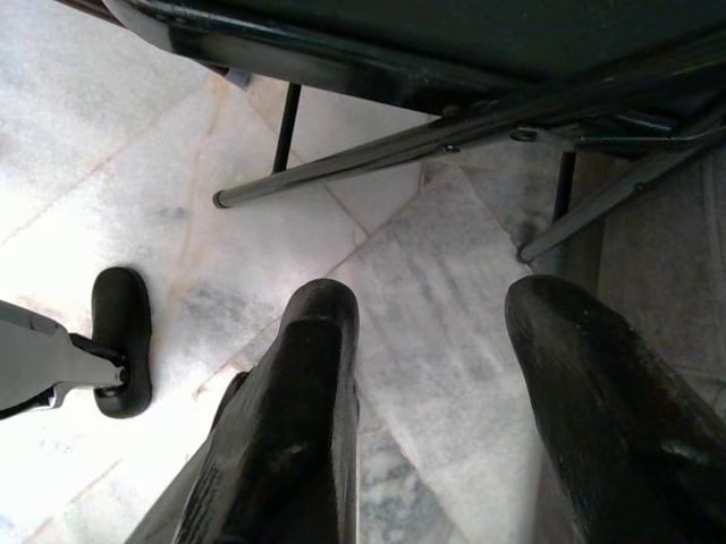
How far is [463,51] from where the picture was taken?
23.4 centimetres

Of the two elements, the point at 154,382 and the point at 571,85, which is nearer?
the point at 571,85

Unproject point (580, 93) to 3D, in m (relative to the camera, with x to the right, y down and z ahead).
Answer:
(0.099, -0.080, 0.207)

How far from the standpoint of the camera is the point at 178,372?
630mm

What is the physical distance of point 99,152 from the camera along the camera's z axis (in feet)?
2.026

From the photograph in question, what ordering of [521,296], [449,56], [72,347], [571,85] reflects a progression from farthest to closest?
[72,347], [449,56], [571,85], [521,296]

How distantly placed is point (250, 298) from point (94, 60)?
38.7 centimetres

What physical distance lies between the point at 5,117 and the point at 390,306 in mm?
581

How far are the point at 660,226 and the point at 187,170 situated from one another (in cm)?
56.1

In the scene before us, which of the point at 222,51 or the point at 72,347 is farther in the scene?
the point at 72,347

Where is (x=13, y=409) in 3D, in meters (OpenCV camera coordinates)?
(-0.291, 0.118, 0.378)

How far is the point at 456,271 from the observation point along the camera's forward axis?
66.7 centimetres

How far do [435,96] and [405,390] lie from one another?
48.5 centimetres

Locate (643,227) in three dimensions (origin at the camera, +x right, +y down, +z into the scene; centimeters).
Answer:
(23.2, -3.4, 37.8)

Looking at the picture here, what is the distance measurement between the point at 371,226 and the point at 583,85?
0.462 metres

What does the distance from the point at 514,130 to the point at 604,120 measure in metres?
0.042

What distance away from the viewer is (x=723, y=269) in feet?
0.981

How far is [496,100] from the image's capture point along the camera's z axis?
0.248 meters

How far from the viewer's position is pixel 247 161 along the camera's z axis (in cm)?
64.1

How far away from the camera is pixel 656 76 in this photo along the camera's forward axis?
18.8 centimetres

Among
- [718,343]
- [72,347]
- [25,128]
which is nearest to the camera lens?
[718,343]

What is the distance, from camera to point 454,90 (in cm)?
25.0

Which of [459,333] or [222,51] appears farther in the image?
[459,333]
